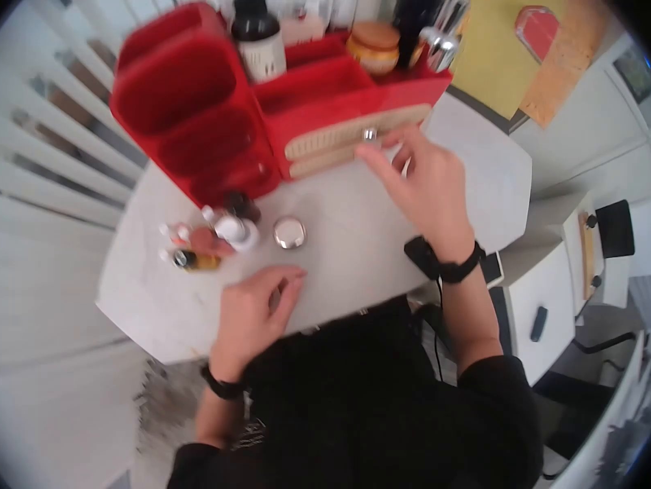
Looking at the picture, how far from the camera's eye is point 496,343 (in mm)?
304

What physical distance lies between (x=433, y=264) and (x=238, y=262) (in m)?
0.277

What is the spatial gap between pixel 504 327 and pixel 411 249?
58.2 centimetres

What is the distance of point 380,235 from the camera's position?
364 millimetres

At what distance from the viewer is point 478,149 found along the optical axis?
380mm

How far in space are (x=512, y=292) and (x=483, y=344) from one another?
1.280 feet

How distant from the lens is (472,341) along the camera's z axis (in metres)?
0.292

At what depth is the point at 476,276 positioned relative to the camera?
0.291 metres

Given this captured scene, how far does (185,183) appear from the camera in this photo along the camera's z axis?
10.63 inches

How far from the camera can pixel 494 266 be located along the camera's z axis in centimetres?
55.2

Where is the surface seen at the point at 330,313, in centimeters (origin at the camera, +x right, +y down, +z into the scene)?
(0.8, 10.7, 38.2)

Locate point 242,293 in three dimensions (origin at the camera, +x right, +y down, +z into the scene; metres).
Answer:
(-0.095, 0.056, 0.273)

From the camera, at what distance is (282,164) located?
307 millimetres

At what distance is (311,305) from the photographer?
37.9 cm

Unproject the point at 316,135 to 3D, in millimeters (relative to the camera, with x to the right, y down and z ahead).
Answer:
(-9, -119, 255)
